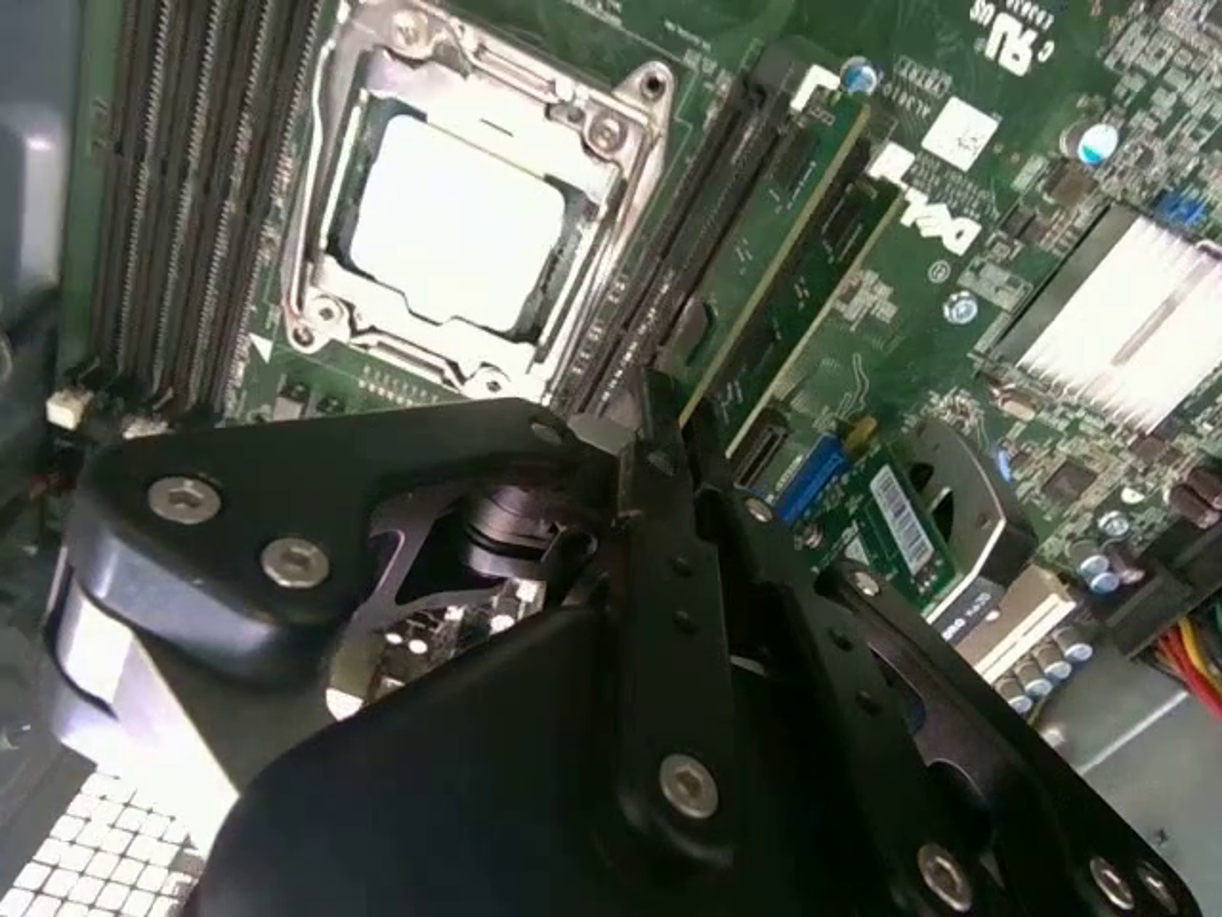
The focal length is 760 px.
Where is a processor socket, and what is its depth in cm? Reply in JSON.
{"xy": [482, 182], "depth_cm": 17.2}
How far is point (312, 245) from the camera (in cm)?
18.5
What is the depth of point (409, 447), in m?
0.099
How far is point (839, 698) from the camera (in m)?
0.084
